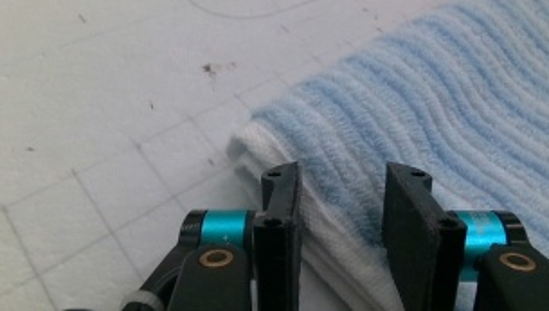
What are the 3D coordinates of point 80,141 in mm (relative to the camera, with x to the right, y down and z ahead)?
(-62, -4, 131)

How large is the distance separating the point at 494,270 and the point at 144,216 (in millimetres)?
92

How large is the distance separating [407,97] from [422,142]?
1.7cm

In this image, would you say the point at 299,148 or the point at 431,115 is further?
the point at 431,115

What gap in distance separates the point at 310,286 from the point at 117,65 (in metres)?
0.109

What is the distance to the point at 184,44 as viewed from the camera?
16.4cm

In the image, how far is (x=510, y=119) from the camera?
0.500ft

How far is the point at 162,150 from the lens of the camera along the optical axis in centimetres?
13.1

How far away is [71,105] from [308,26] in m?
0.102

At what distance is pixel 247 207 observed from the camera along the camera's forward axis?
0.367 ft

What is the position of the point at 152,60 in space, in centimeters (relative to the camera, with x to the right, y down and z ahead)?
(-4.7, -3.6, 15.6)

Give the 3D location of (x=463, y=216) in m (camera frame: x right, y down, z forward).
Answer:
(0.040, 0.013, 0.080)

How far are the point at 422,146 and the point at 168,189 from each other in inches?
3.21

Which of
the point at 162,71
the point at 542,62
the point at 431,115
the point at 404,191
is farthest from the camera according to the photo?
the point at 542,62

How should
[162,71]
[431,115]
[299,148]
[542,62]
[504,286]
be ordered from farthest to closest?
[542,62], [162,71], [431,115], [299,148], [504,286]

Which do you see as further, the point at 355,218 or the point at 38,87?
the point at 38,87

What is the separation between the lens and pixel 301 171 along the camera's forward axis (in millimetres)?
102

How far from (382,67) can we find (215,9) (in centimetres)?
8.1

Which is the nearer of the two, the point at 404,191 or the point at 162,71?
the point at 404,191

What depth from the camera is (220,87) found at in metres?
0.150

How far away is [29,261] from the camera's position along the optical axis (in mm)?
106

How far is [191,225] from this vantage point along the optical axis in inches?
3.29

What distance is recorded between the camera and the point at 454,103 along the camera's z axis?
0.145 metres
